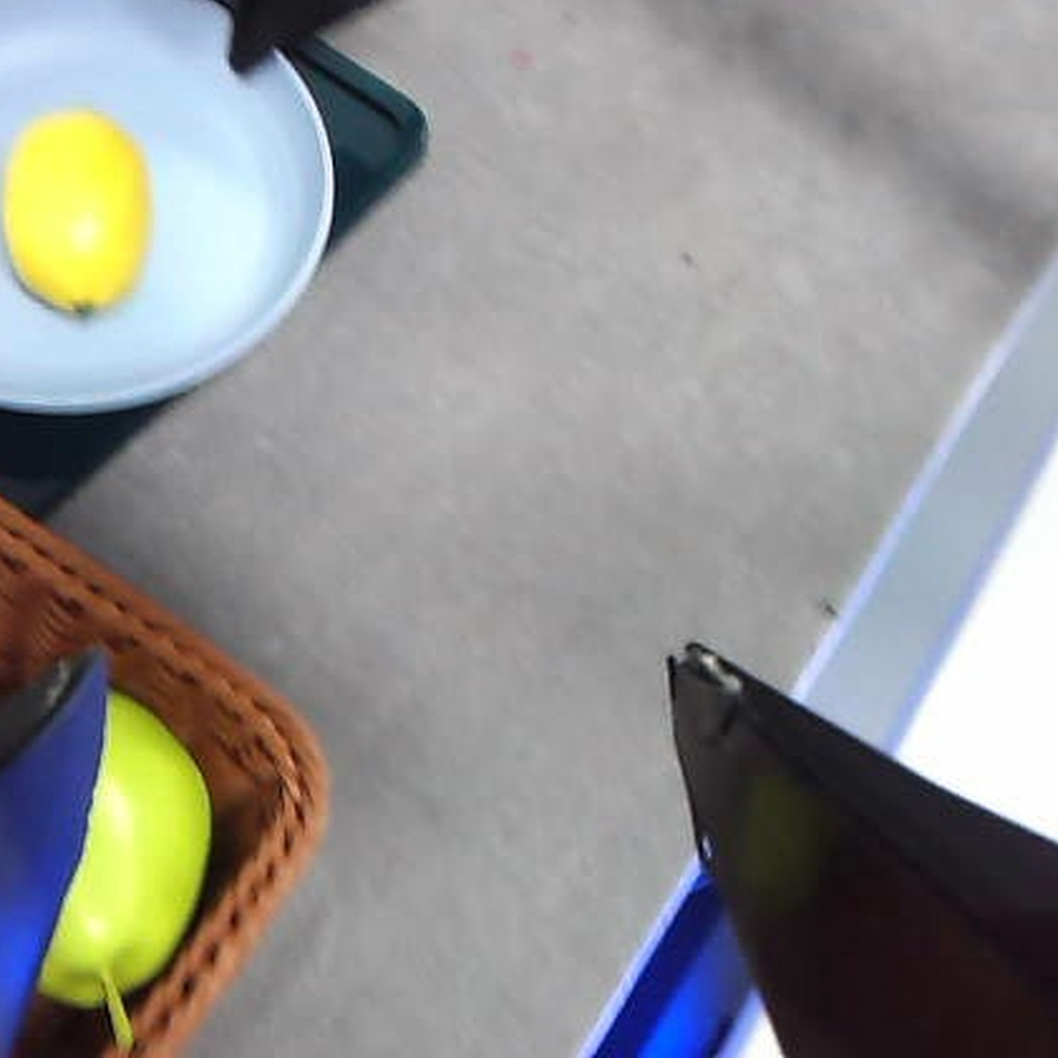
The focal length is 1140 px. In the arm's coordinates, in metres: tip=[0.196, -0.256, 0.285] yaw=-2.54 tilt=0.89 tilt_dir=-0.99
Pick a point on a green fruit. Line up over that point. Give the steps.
Green fruit: pixel (137, 880)
Where the gripper would land: (377, 999)
Offset right in the image ≈ -0.064 m
Offset up in the image ≈ 0.021 m
Image right, in the arm's axes = (cos(yaw), sin(yaw)) = (cos(-2.54), sin(-2.54)) = (-0.824, -0.566)
Image up, in the arm's axes = (-sin(yaw), cos(yaw)) = (0.566, -0.824)
Move = offset right · image right + offset up · image up = -0.064 · (-0.824, -0.566) + 0.021 · (0.566, -0.824) = (0.065, 0.019) m
New position = tip + move = (0.196, -0.256) + (0.065, 0.019) = (0.261, -0.237) m
Length of the move = √(0.065² + 0.019²) = 0.068 m
Already lined up (within 0.02 m)? 0.068 ≥ 0.02, so no
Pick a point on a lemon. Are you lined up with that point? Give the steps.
Lemon: pixel (76, 200)
Where the gripper would land: (377, 999)
Offset right in the image ≈ -0.115 m
Offset up in the image ≈ 0.268 m
Image right, in the arm's axes = (cos(yaw), sin(yaw)) = (cos(-2.54), sin(-2.54)) = (-0.824, -0.566)
Image up, in the arm's axes = (-sin(yaw), cos(yaw)) = (0.566, -0.824)
Move = offset right · image right + offset up · image up = -0.115 · (-0.824, -0.566) + 0.268 · (0.566, -0.824) = (0.246, -0.156) m
New position = tip + move = (0.196, -0.256) + (0.246, -0.156) = (0.442, -0.412) m
Length of the move = √(0.246² + (-0.156)²) = 0.291 m
Lined up (within 0.02 m)? 0.291 ≥ 0.02, so no
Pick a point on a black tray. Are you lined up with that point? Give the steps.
Black tray: pixel (36, 459)
Where the gripper would land: (377, 999)
Offset right in the image ≈ -0.131 m
Offset up in the image ≈ 0.185 m
Image right, in the arm's axes = (cos(yaw), sin(yaw)) = (cos(-2.54), sin(-2.54)) = (-0.824, -0.566)
Image up, in the arm's axes = (-sin(yaw), cos(yaw)) = (0.566, -0.824)
Move = offset right · image right + offset up · image up = -0.131 · (-0.824, -0.566) + 0.185 · (0.566, -0.824) = (0.213, -0.078) m
New position = tip + move = (0.196, -0.256) + (0.213, -0.078) = (0.409, -0.334) m
Length of the move = √(0.213² + (-0.078)²) = 0.227 m
Lined up (within 0.02 m)? 0.227 ≥ 0.02, so no
